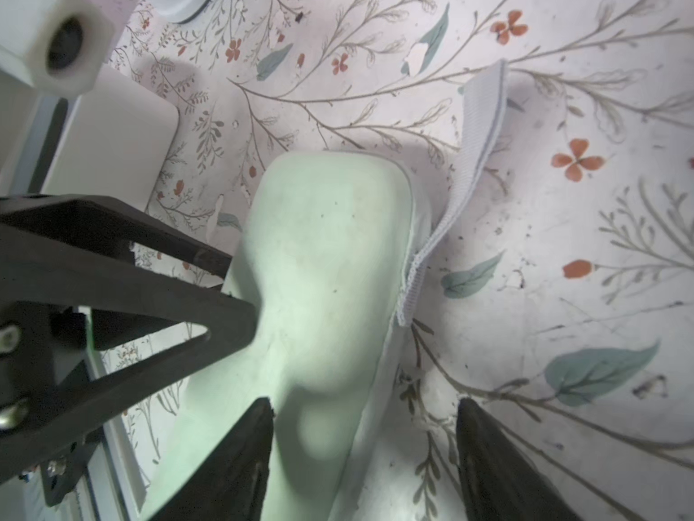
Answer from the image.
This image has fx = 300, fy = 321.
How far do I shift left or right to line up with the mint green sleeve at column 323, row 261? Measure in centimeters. 1.5 cm left
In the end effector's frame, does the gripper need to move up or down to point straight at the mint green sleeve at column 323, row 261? up
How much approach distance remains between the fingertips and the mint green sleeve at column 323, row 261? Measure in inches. about 1.2 in
